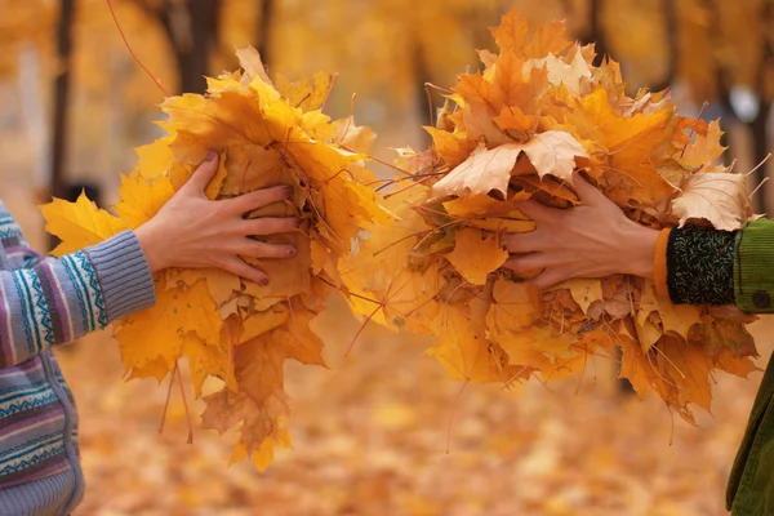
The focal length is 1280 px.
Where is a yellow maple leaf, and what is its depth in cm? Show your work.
Position in the image: (79, 223)
Edges: (45, 219), (125, 228)
Span in pixels = sqrt((125 - 45)^2 + (228 - 219)^2) = 81 px
Physical span ≈ 8.3 cm
Depth = focal length * physical span / span in pixels = 1280 * 8.3 / 81 = 131.2 cm
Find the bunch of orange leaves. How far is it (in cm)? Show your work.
Position in the image: (225, 299)
Edges: (209, 427), (256, 52)
Span in pixels = sqrt((256 - 209)^2 + (427 - 52)^2) = 378 px
Physical span ≈ 38.8 cm
Depth = focal length * physical span / span in pixels = 1280 * 38.8 / 378 = 131.4 cm
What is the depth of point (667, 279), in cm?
124.5
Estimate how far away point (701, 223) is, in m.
1.25
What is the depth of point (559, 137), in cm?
123.3
